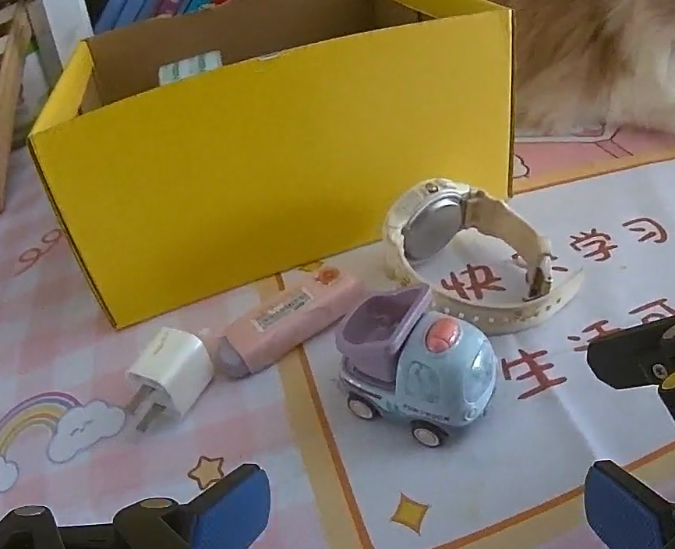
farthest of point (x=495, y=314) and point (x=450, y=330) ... point (x=495, y=314)
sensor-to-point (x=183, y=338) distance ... 247 millimeters
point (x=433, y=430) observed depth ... 208 millimeters
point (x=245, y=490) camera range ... 125 millimeters
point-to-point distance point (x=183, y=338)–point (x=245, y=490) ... 133 millimeters
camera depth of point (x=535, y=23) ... 394 millimeters
